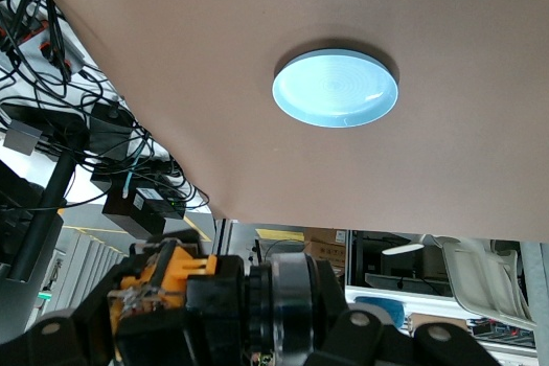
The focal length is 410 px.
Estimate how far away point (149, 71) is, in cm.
66.0
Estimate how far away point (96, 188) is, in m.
1.10
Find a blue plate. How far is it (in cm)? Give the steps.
Location: (335, 88)
Edge pixels: (272, 88), (397, 88)
Apparent size = 397 − 272 = 125 px
Actual size ≈ 18.3 cm
Distance = focal length × actual size / apparent size = 410 × 18.3 / 125 = 60.0 cm
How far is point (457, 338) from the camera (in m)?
0.10
